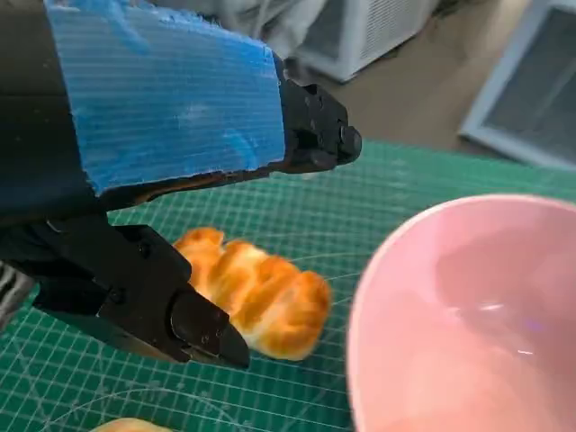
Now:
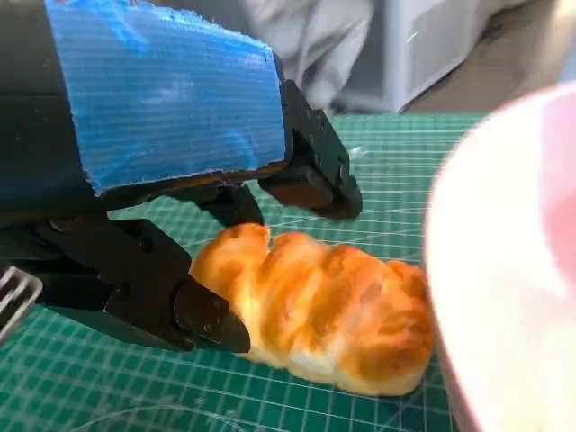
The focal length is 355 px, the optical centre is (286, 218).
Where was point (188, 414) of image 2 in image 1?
[171, 395]
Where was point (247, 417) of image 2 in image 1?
[216, 397]
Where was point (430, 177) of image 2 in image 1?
[364, 205]
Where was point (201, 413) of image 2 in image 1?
[181, 394]
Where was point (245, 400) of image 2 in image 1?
[214, 384]
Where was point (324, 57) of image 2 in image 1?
[282, 13]
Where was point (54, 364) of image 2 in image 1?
[52, 354]
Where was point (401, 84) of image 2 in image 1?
[355, 50]
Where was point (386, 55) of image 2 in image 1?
[344, 19]
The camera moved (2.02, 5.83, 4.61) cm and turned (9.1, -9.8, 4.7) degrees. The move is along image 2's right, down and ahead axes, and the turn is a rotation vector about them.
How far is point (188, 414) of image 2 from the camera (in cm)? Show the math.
In image 1: (171, 395)
Lens distortion: small
With the camera's turn undone = (171, 395) rotated by (-9.1, 9.8, -4.7) degrees = (245, 471)
Shift in x = 245 - 188 = 57 px
Pixels from centre = 245 - 286 = -41 px
Depth = (focal length × move right - pixels from centre × move ahead) / shift = (355 × 2.02 - (-41) × 4.61) / 57 = (717.1 - (-189.01)) / 57 = 906.11 / 57 = 15.9 cm
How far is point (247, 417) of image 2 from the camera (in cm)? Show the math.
In image 1: (216, 397)
Lens distortion: small
With the camera's turn undone = (216, 397) rotated by (-9.1, 9.8, -4.7) degrees = (292, 474)
Shift in y = 474 - 417 = 57 px
Pixels from centre = 474 - 218 = 256 px
Depth = (focal length × move down - pixels from centre × move ahead) / shift = (355 × 5.83 - 256 × 4.61) / 57 = (2069.65 - 1180.16) / 57 = 889.49 / 57 = 15.6 cm
